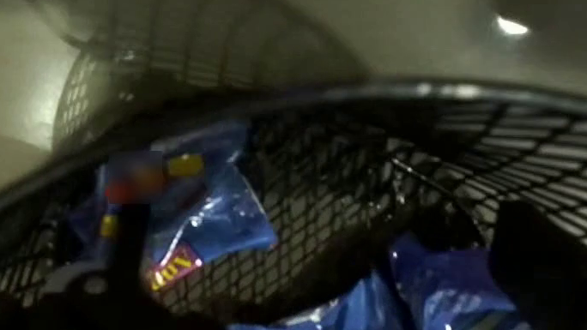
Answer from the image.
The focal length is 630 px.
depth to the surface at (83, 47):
17 centimetres
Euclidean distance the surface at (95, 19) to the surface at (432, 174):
12 centimetres
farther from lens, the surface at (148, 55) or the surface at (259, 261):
the surface at (259, 261)
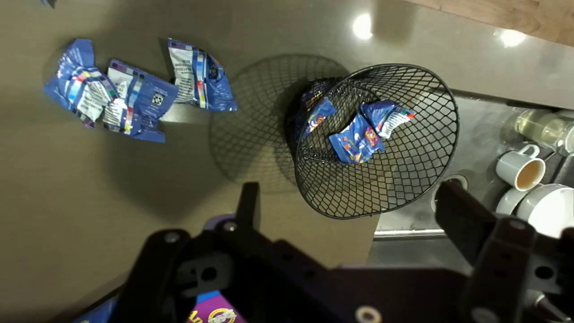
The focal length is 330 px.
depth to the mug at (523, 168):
78 centimetres
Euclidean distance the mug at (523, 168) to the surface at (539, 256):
83 centimetres
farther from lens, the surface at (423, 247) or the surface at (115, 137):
the surface at (423, 247)
